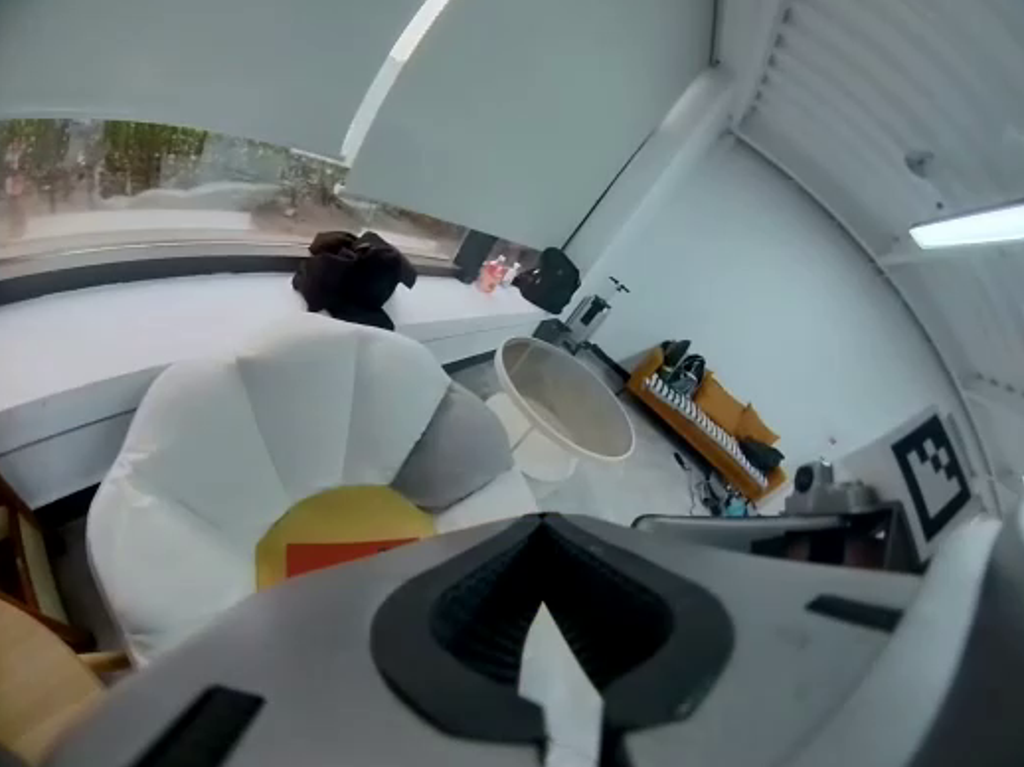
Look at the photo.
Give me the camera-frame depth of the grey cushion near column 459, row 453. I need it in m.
0.685m
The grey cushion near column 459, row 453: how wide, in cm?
20.6cm
